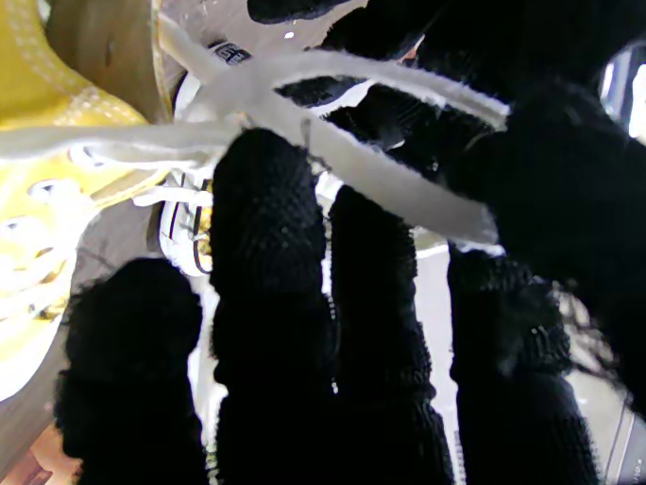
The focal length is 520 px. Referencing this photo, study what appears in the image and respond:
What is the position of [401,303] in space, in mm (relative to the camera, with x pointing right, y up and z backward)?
(20, -15, -130)

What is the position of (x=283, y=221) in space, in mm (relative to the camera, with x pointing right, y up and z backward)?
(-7, 4, -101)

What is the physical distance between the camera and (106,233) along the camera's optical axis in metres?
0.33

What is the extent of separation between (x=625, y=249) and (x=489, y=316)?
0.201 ft

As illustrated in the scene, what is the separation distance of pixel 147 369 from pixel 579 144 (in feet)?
0.27

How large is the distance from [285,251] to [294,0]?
125 mm

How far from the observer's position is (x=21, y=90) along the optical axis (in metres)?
0.12

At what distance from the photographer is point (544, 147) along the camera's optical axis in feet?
0.22

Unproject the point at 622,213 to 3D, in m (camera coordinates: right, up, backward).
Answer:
(0.036, 0.003, -0.059)

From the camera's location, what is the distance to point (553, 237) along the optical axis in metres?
0.07

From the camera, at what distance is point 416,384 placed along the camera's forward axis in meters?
0.13

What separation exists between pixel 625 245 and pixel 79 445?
97 mm

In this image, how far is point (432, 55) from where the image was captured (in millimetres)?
155

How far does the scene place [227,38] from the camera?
31.9cm

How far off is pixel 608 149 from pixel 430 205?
41 mm

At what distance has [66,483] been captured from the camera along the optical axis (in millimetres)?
482

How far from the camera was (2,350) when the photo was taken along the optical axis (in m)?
0.20
